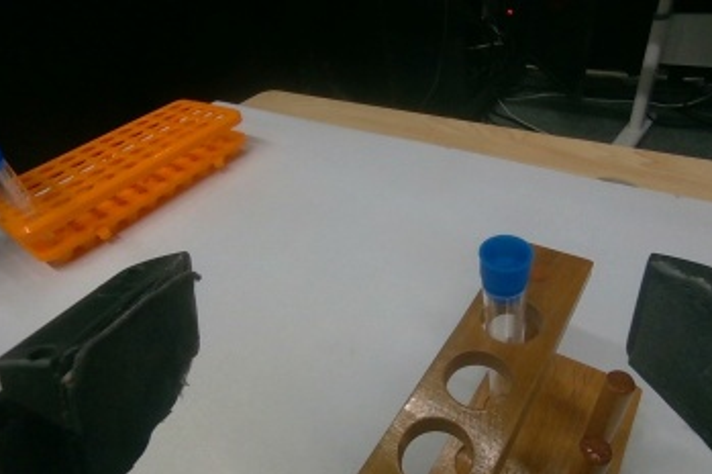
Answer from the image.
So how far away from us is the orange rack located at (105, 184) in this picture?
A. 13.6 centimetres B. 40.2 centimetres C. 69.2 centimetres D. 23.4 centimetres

B

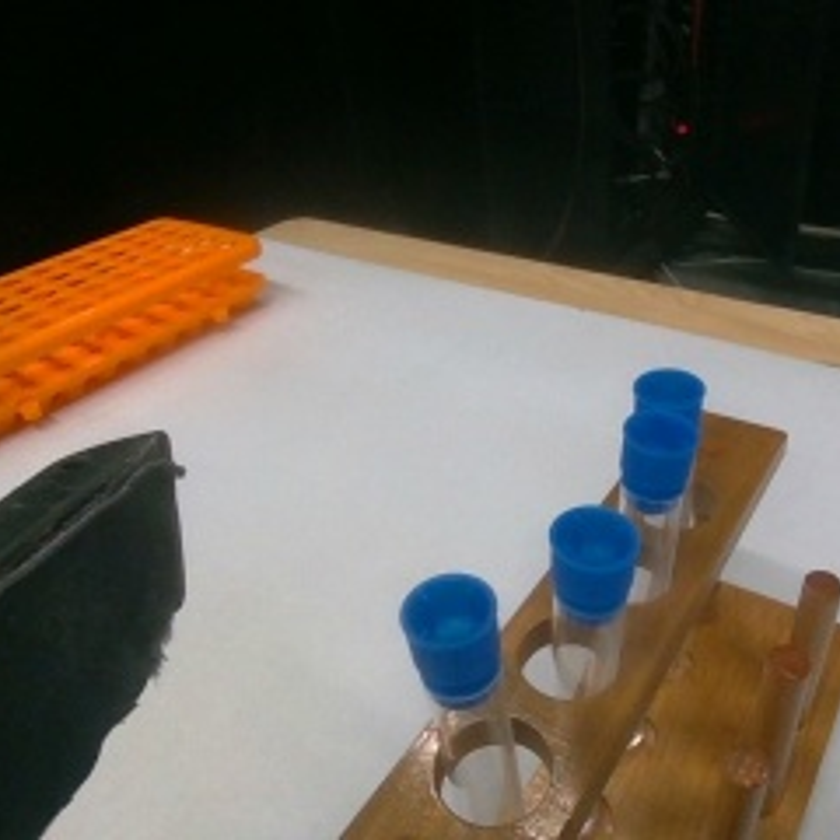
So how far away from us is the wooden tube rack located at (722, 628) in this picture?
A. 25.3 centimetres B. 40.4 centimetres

A

